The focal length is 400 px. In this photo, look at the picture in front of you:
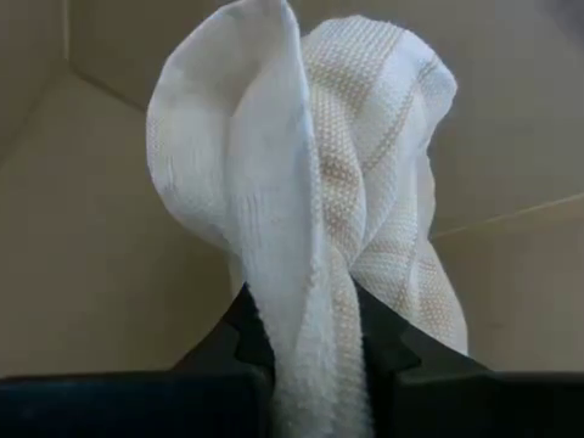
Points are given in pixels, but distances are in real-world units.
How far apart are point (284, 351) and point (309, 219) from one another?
0.028 m

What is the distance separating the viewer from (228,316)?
0.251ft

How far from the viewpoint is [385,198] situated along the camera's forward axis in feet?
0.377

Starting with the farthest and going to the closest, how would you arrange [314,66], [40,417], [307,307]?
[314,66] > [307,307] > [40,417]

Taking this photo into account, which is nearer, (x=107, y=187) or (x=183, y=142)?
(x=183, y=142)

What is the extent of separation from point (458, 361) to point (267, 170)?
5.6 cm

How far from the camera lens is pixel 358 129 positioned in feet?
0.364

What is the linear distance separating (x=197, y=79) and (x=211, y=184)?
3.6 centimetres

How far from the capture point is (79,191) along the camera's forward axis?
24.5 cm

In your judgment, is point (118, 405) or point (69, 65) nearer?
point (118, 405)

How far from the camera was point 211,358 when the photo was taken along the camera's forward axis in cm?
6.0

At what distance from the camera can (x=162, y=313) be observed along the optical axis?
25.1cm

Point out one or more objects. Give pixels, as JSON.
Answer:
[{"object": "white towel", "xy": [323, 183]}]

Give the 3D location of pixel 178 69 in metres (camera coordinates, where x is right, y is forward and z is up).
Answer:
(-0.035, 0.120, 0.046)

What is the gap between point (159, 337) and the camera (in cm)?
24.6

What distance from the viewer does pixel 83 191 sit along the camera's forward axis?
0.246m

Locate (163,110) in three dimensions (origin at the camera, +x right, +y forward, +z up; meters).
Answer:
(-0.039, 0.118, 0.033)
